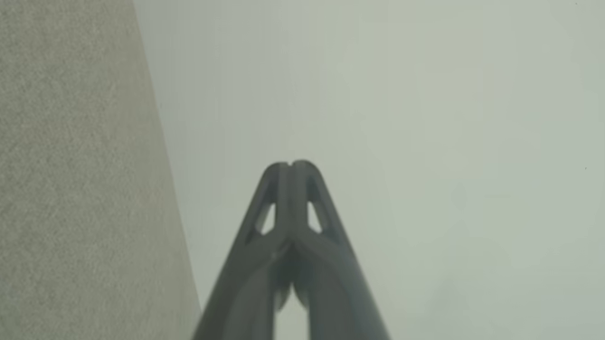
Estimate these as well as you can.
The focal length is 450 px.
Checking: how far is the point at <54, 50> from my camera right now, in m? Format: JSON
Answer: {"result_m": 0.234}
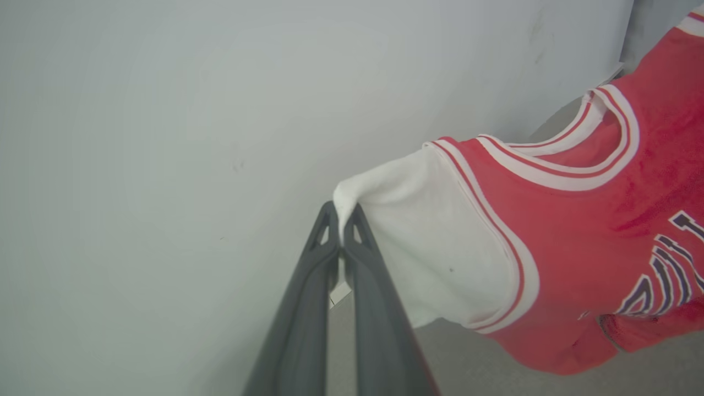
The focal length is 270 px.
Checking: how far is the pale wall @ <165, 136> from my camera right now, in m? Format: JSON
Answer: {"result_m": 0.353}
